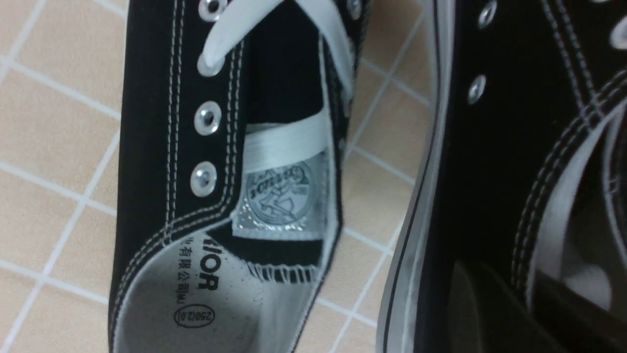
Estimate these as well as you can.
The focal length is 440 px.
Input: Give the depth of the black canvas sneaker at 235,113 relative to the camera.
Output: 12.8 cm
